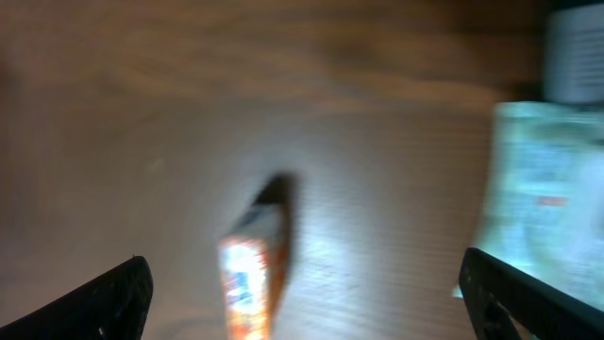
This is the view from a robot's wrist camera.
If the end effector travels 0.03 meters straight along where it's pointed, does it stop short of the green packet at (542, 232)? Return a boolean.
true

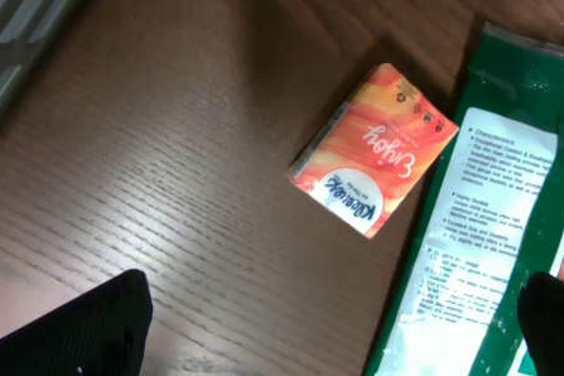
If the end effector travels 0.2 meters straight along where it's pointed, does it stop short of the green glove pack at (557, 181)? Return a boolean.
false

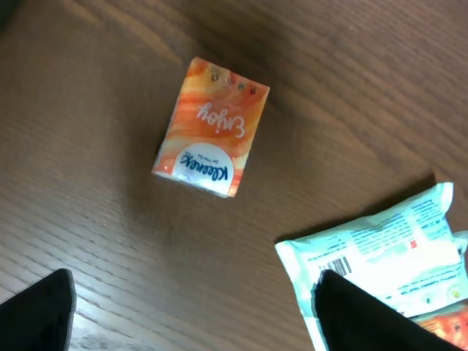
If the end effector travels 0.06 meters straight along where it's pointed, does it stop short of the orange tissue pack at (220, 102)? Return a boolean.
true

